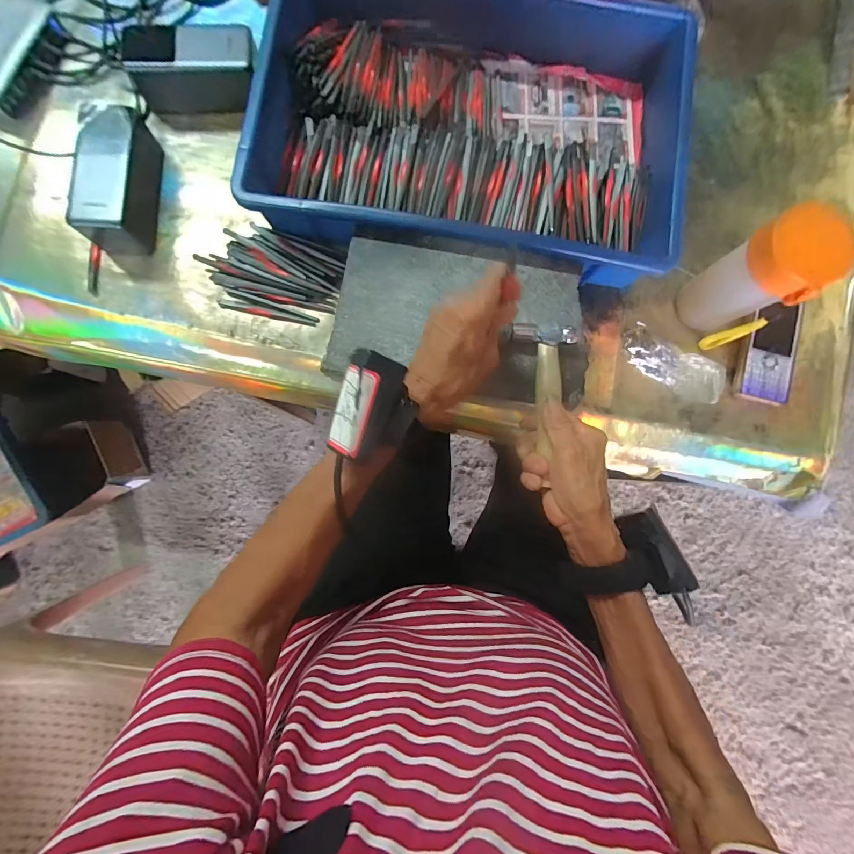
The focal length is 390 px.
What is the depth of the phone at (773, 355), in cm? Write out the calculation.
Edges: (777, 304), (761, 402)
Actual span parallel to the image plane ≈ 11.0 cm
Apparent span = √((777 - 761)² + (402 - 304)²) = 99 px
Depth = focal length · actual span / apparent span = 390 · 11.0 / 99 = 43.3 cm
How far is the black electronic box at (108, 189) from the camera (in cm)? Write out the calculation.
Edges: (122, 105), (109, 255)
Actual span parallel to the image plane ≈ 15.0 cm
Apparent span = √((122 - 109)² + (255 - 105)²) = 151 px
Depth = focal length · actual span / apparent span = 390 · 15.0 / 151 = 38.7 cm
